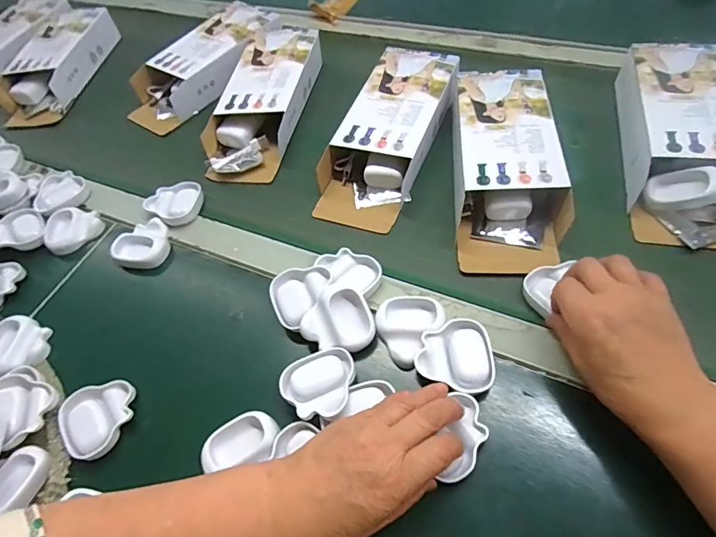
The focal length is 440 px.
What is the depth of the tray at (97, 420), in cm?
39.3
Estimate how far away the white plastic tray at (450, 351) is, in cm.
37.0
